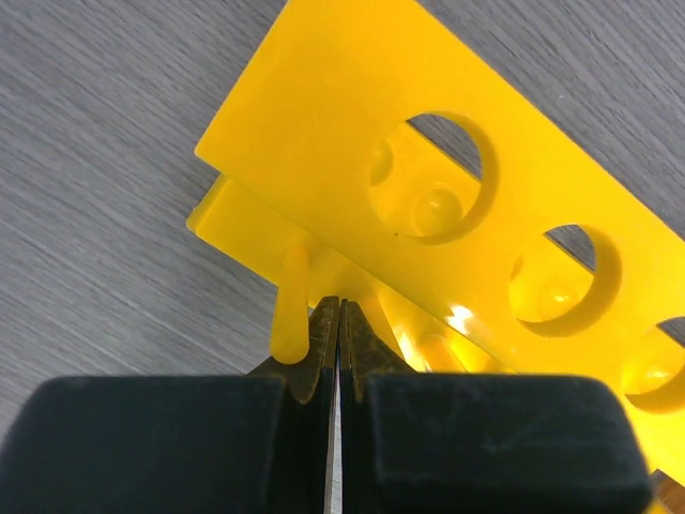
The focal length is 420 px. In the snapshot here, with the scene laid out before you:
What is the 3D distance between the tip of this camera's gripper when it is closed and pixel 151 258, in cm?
7.2

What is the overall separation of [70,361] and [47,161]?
0.078m

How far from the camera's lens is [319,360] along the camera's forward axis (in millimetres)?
90

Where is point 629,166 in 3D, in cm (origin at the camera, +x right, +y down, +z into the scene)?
(11.3, -3.6, 16.2)

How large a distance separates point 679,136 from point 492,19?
0.287 ft

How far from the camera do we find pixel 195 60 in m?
0.140

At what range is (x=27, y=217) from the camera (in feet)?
0.490

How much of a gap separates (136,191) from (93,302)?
0.156 feet

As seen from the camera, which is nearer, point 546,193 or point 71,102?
point 546,193

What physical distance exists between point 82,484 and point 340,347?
7.4cm

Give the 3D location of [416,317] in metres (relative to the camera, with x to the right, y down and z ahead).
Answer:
(0.026, 0.021, 0.148)

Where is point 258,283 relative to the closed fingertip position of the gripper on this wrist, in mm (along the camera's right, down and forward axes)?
(-30, -7, 14)

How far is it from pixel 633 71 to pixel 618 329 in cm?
9.6

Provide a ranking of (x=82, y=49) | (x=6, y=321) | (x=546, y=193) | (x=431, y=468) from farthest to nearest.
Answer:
(x=6, y=321) > (x=82, y=49) > (x=546, y=193) > (x=431, y=468)

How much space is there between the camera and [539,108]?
15.4 centimetres

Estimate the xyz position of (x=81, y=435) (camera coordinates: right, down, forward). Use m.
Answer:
(-0.020, 0.013, 0.032)

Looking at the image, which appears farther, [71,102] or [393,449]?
[71,102]

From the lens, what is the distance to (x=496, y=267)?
120mm

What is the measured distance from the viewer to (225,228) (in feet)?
0.442

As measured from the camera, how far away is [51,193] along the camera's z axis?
0.148 m

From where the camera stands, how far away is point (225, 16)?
13.7 centimetres

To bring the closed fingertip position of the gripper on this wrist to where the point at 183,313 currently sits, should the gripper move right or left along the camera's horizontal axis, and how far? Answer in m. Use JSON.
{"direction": "left", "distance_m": 0.060}

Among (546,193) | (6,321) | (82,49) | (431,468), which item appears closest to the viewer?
(431,468)

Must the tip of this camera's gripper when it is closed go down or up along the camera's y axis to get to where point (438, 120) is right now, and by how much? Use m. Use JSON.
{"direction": "up", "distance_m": 0.065}

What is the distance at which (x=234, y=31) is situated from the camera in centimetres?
13.9

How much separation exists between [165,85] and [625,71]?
16.5cm

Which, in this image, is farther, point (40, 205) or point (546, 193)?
point (40, 205)
